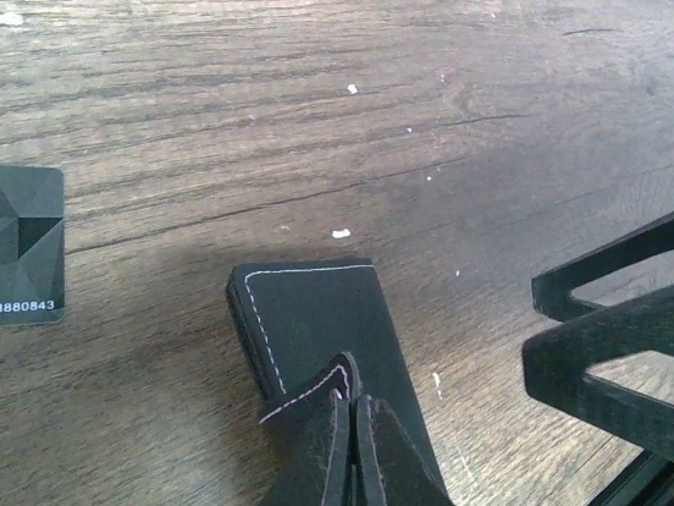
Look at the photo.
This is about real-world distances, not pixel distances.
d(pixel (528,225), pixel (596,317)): 15.7 cm
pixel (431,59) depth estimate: 26.8 cm
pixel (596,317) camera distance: 10.9 cm
